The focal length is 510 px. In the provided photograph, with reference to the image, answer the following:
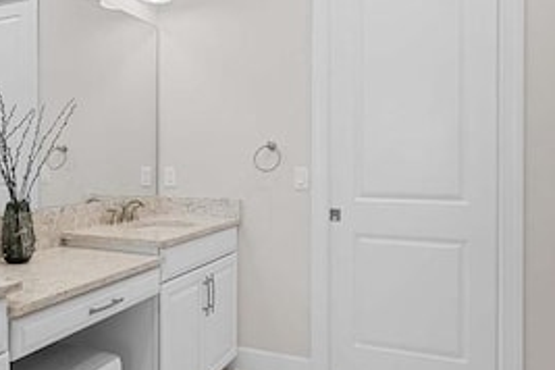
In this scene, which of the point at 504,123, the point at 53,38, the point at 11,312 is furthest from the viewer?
the point at 504,123

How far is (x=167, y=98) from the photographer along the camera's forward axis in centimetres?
299

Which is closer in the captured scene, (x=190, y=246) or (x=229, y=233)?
(x=190, y=246)

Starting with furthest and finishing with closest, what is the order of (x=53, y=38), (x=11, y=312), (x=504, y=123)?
(x=504, y=123)
(x=53, y=38)
(x=11, y=312)

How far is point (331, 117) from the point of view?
277 cm

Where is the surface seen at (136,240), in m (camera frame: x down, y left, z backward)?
(0.23, 0.61, -2.08)

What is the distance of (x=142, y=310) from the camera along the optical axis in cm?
206

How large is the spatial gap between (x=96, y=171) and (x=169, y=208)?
23.1 inches

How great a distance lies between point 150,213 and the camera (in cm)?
293

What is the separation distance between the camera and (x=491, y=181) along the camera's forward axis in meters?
2.59

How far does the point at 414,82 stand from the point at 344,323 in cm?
128

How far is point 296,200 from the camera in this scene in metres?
2.81

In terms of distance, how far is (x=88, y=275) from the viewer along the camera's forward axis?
167 centimetres

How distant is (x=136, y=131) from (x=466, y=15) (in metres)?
1.76

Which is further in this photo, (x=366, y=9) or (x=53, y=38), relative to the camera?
(x=366, y=9)

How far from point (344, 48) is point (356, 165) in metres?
0.60

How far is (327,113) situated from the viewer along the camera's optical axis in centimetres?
275

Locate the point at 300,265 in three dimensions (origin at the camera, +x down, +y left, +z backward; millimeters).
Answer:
(424, -90, -2821)

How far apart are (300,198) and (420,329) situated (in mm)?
868

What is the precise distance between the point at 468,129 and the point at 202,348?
163 centimetres

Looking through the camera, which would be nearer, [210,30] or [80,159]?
[80,159]

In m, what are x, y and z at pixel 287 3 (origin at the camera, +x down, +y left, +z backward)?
(-0.98, -0.03, -2.79)

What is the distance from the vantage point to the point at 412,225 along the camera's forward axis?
8.85 ft
